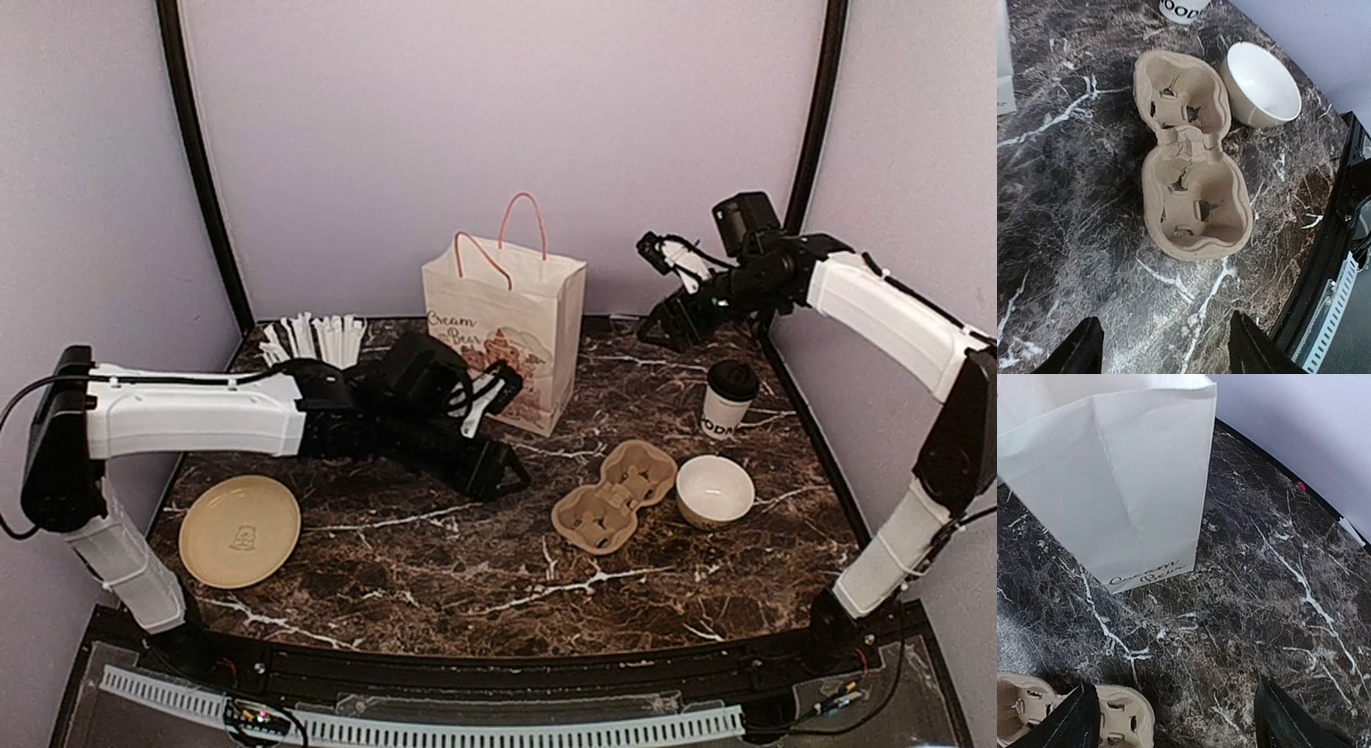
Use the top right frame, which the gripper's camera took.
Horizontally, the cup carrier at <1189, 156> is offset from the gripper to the right.
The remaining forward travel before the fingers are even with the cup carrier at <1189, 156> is 0.168 m.
